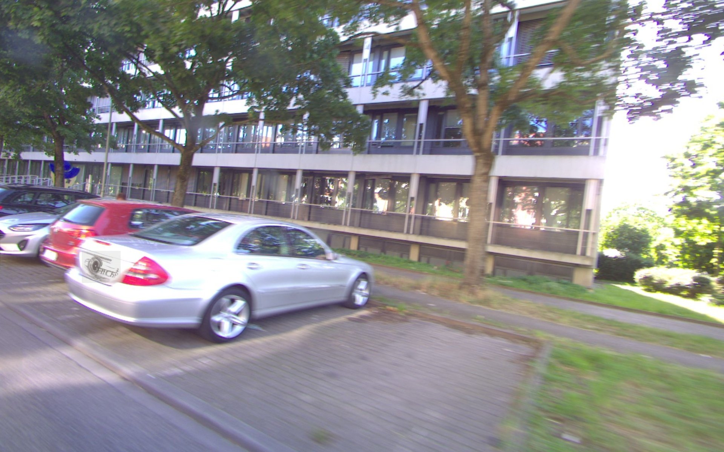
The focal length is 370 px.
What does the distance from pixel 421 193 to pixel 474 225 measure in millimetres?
10899

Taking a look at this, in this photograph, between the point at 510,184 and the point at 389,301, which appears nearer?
the point at 389,301

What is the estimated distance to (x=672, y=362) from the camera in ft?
17.0

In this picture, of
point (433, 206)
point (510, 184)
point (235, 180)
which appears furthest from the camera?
point (235, 180)

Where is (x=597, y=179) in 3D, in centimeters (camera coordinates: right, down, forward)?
(902, -211, 1435)

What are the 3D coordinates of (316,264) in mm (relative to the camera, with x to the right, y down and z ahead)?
(-712, 415, 5643)

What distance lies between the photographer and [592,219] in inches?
568

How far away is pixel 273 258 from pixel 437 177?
15241 mm

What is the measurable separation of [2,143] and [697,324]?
38130 millimetres

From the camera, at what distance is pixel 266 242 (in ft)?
17.6

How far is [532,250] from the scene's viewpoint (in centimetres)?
1537

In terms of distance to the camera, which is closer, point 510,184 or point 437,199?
point 510,184

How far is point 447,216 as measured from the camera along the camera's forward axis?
18979mm

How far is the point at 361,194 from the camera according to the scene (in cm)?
2119

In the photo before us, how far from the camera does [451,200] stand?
62.4 feet

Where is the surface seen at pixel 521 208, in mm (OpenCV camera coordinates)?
(7312, -1240, 17245)

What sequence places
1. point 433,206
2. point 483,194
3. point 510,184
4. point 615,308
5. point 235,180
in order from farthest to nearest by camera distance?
point 235,180 > point 433,206 > point 510,184 > point 615,308 > point 483,194

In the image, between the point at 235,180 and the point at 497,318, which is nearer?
the point at 497,318

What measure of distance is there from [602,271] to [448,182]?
12.3 meters

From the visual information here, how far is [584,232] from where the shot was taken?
1551 cm

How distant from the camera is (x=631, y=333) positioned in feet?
22.2

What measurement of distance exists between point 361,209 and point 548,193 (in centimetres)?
899

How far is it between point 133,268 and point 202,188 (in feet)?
90.5
